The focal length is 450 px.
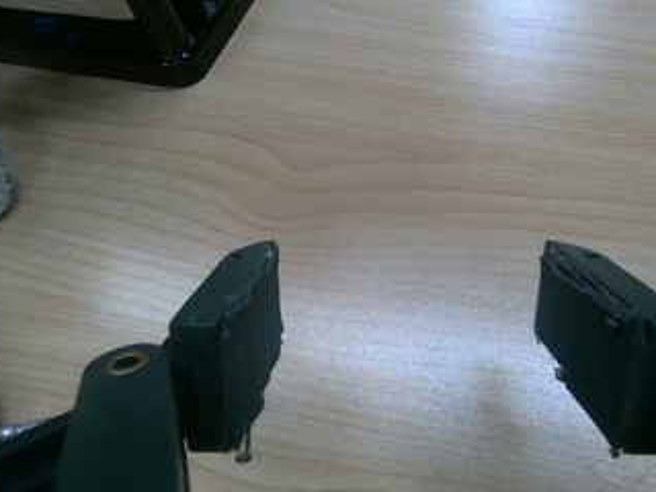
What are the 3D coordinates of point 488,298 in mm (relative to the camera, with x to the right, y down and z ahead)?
(55, 18, 148)

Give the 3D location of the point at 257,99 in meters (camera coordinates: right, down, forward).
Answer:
(-0.032, -0.068, 0.211)

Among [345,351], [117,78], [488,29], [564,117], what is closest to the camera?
[345,351]

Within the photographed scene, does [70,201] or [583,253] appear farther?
[70,201]

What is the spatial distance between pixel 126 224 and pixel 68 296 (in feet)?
0.111

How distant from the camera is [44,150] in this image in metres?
0.216

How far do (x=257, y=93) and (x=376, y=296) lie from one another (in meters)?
0.118

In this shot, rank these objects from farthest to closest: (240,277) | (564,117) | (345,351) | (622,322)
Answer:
(564,117), (345,351), (240,277), (622,322)

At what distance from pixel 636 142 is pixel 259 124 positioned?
159 millimetres

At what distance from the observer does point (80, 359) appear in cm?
16.2

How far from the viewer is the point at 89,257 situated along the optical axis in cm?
18.3

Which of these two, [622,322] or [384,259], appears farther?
[384,259]

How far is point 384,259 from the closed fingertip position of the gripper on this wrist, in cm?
5.0

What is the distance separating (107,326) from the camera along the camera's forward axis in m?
0.166

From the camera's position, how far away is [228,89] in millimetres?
218

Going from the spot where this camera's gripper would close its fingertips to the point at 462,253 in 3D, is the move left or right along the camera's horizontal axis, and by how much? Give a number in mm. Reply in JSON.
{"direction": "right", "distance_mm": 29}

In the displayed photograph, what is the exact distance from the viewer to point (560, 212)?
15.8 cm

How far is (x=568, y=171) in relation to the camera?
16.6 centimetres

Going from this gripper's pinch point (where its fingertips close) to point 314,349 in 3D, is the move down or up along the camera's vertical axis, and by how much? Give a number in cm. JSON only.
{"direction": "down", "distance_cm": 2.8}

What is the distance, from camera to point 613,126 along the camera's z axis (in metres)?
0.173

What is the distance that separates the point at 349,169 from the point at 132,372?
132 millimetres

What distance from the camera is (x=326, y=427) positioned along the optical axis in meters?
0.137

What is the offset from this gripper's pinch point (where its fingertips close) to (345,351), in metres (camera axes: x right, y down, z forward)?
(-0.014, 0.029, 0.037)

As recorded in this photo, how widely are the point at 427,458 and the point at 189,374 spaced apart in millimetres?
88

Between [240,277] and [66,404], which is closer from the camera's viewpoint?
[240,277]

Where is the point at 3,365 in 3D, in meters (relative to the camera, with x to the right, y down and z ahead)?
(-0.112, 0.042, 0.166)

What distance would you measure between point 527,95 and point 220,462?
0.185 m
